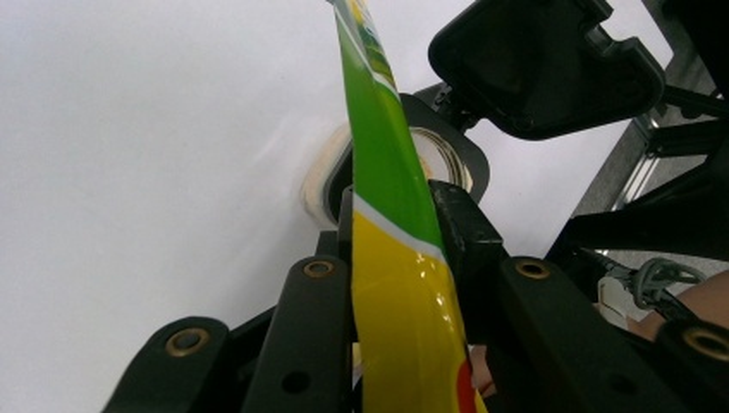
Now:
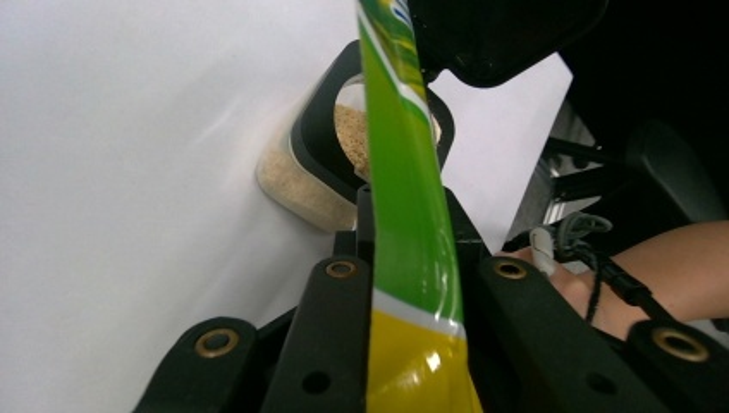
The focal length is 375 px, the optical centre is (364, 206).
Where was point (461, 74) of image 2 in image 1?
[502, 125]
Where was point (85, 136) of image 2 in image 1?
[157, 170]
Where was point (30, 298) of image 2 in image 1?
[127, 303]
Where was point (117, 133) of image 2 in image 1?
[183, 165]
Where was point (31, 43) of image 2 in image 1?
[112, 90]
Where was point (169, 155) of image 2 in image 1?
[226, 182]
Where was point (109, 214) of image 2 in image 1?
[179, 236]
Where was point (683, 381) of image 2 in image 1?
on the gripper
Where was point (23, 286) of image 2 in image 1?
[122, 294]
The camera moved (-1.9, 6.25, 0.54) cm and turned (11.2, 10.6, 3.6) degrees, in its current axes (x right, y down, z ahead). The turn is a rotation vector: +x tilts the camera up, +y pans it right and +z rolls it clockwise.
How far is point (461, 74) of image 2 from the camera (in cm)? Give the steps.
In image 1: (502, 125)
Lens distortion: small
With the camera's turn undone = (502, 125) rotated by (-11.2, -10.6, -3.6) degrees = (422, 196)
Shift in y = 196 − 74 = 122 px
Pixels from centre = 196 − 206 = -10 px
Depth = (focal length × move down − pixels from centre × move ahead) ÷ shift = (375 × 6.25 − (-10) × 0.54) ÷ 122 = (2343.75 − (-5.4)) ÷ 122 = 2349.15 ÷ 122 = 19.3 cm
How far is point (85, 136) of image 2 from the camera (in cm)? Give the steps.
In image 1: (157, 170)
Lens distortion: small
With the camera's turn undone = (157, 170) rotated by (-11.2, -10.6, -3.6) degrees = (54, 261)
Shift in y = 261 − 136 = 125 px
Pixels from centre = 261 − 206 = 55 px
Depth = (focal length × move down − pixels from centre × move ahead) ÷ shift = (375 × 6.25 − 55 × 0.54) ÷ 125 = (2343.75 − 29.7) ÷ 125 = 2314.05 ÷ 125 = 18.5 cm
